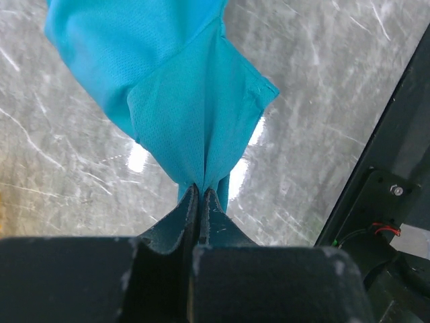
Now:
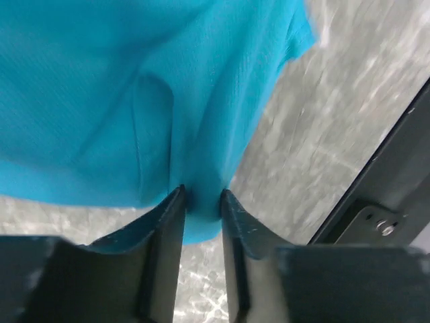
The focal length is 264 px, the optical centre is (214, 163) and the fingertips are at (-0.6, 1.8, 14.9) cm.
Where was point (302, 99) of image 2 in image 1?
[308, 95]
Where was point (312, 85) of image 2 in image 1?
[314, 86]
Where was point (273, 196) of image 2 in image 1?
[300, 159]
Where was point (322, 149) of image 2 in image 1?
[330, 127]
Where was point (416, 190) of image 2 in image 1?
[420, 162]
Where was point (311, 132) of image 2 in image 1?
[319, 115]
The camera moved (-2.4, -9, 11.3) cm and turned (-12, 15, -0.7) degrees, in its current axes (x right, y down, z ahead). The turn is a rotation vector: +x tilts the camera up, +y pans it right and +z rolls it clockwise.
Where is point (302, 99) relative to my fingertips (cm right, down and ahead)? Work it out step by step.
In image 1: (308, 95)
Lens distortion: small
Corrected for the turn = (308, 95) rotated by (12, -15, 0.7) degrees = (240, 38)
Disparity in x = 240 - 302 = -62 px
Pixels from centre = 240 - 214 = 26 px
Depth = (focal length * move right - pixels from centre * move ahead) / disparity = (264 * (-2.4) - 26 * 11.3) / (-62) = (-633.6 - 293.8) / (-62) = -927.4 / (-62) = 15.0 cm
Right of the camera = (x - centre x) * depth / focal length = (302 - 214) * 15.0 / 264 = 5.0 cm
Down from the camera = (y - centre y) * depth / focal length = (99 - 163) * 15.0 / 264 = -3.6 cm
Offset = (right, down, depth) - fingertips = (5.0, -3.6, 15.0) - (-0.6, 1.8, 14.9) = (5.6, -5.4, 0.1) cm
Would closing now pinch that exact spot? no
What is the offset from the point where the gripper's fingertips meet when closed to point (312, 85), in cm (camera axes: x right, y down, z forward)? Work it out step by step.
In image 1: (314, 86)
Lens distortion: small
Corrected for the turn = (314, 86) rotated by (12, -15, 0.7) degrees = (247, 29)
Disparity in x = 247 - 312 = -65 px
Pixels from centre = 247 - 214 = 33 px
Depth = (focal length * move right - pixels from centre * move ahead) / disparity = (264 * (-2.4) - 33 * 11.3) / (-65) = (-633.6 - 372.9) / (-65) = -1006.5 / (-65) = 15.5 cm
Right of the camera = (x - centre x) * depth / focal length = (312 - 214) * 15.5 / 264 = 5.8 cm
Down from the camera = (y - centre y) * depth / focal length = (85 - 163) * 15.5 / 264 = -4.6 cm
Offset = (right, down, depth) - fingertips = (5.8, -4.6, 15.5) - (-0.6, 1.8, 14.9) = (6.4, -6.4, 0.6) cm
Would closing now pinch that exact spot? no
